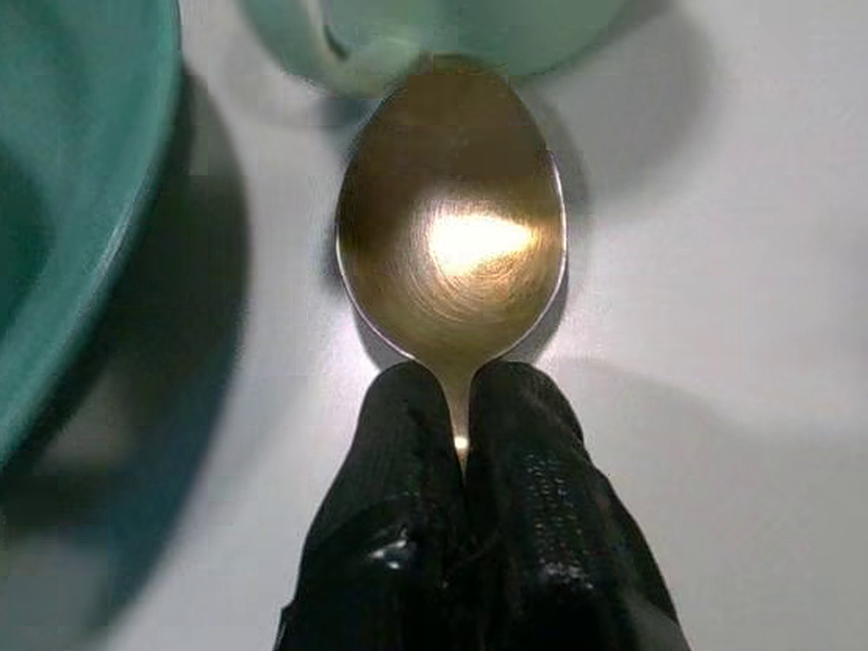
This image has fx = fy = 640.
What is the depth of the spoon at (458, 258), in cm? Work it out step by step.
Actual size: about 4.2 cm
Edge pixels: (339, 194), (547, 306)
Size in the image = sqrt((547 - 339)^2 + (306 - 194)^2) = 236 px
Depth = focal length * actual size / size in the image = 640 * 4.2 / 236 = 11.4 cm
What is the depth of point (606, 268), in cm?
11.6
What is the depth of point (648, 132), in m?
0.125
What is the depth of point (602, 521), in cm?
6.4
